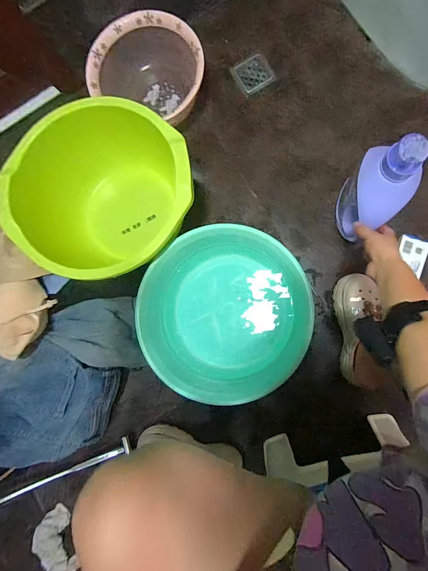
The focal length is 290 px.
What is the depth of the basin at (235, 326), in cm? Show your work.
Edges: (224, 223), (224, 406)
Real size ≈ 43.8 cm
Size in the image = 406 - 223 = 183 px
Distance from the camera = focal length · real size / size in the image = 290 · 43.8 / 183 = 69.4 cm
